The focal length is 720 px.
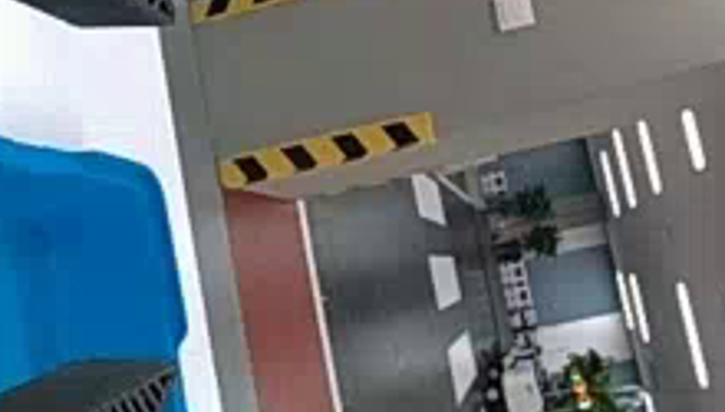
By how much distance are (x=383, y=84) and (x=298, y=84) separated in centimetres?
31.6

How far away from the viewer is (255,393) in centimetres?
267.6

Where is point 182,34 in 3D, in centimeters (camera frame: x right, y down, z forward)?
(-64.1, -62.0, 262.7)

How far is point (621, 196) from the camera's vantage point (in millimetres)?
8375

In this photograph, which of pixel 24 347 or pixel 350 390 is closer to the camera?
pixel 24 347

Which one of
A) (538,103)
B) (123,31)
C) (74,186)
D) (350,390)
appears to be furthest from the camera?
(350,390)

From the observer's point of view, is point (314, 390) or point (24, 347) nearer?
point (24, 347)

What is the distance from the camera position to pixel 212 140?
8.755ft

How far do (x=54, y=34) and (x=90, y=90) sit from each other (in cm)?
5.0

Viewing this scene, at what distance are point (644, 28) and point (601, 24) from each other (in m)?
0.14

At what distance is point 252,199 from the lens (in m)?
3.04

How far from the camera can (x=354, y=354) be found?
4.00 meters

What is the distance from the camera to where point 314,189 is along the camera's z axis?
3.11 m

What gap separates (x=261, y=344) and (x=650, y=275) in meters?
6.74

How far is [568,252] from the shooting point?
359.43 inches

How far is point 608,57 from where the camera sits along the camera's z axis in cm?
233.3

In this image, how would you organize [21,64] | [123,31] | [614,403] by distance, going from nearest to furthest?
[21,64] → [123,31] → [614,403]

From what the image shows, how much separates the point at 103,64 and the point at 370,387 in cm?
371.5

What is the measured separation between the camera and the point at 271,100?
2622mm

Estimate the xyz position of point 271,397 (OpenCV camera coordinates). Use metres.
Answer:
(-0.342, 0.739, 2.822)

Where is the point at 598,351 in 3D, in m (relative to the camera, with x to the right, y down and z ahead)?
(3.013, 1.851, 8.936)

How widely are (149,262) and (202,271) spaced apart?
1935mm
